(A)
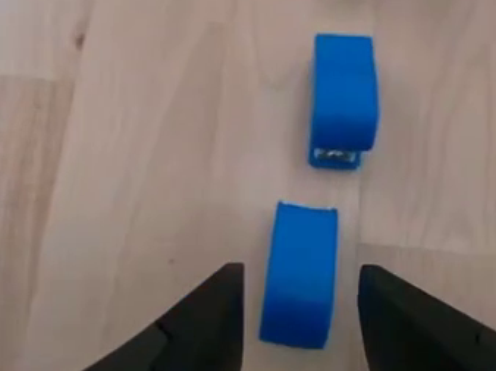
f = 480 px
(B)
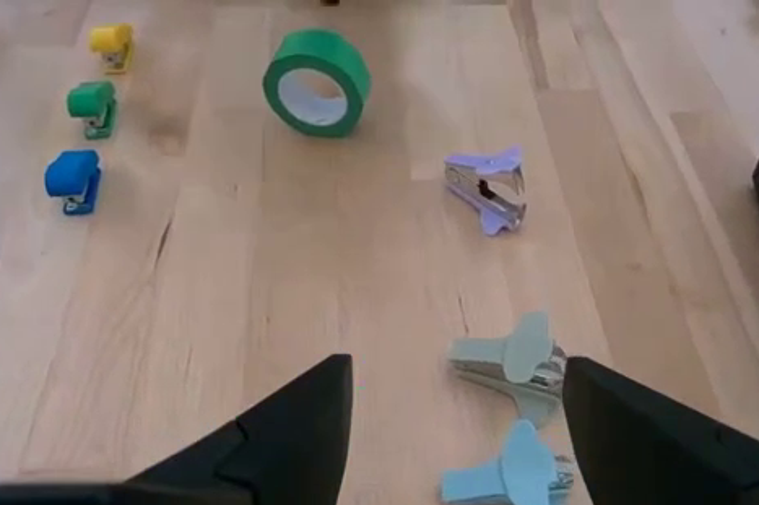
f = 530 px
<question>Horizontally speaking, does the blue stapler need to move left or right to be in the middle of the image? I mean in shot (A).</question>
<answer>left</answer>
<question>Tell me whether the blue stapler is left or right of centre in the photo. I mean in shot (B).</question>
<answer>left</answer>
